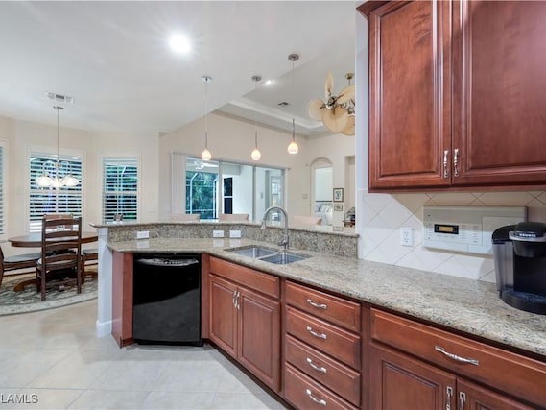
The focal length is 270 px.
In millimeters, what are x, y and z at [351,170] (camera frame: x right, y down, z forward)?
(2041, -891, 6968)

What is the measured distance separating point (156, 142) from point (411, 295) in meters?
5.27

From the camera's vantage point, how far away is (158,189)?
17.4ft

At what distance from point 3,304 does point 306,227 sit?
12.6ft

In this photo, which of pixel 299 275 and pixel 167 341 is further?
pixel 167 341

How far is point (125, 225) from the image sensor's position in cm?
274

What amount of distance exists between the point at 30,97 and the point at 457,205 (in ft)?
16.7

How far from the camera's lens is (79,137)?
210 inches

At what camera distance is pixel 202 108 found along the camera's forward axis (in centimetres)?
419

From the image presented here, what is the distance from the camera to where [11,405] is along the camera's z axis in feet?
5.75

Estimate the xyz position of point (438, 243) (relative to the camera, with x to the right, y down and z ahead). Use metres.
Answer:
(0.94, 0.22, 1.53)

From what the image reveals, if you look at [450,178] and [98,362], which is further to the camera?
[98,362]

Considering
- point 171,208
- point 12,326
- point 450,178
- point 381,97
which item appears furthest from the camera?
point 171,208

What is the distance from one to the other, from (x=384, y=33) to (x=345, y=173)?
556 centimetres

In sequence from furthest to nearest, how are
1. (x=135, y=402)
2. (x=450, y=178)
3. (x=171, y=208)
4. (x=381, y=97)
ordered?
(x=171, y=208)
(x=135, y=402)
(x=381, y=97)
(x=450, y=178)

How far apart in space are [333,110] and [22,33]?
9.78ft

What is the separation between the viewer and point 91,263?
5402 mm

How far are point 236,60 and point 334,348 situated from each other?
2.75 meters

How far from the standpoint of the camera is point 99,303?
262cm

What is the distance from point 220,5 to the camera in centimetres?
203

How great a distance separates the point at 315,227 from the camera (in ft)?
7.90

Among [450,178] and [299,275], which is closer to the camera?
[450,178]

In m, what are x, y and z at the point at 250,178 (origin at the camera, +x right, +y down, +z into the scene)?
(-0.53, -0.66, 6.66)
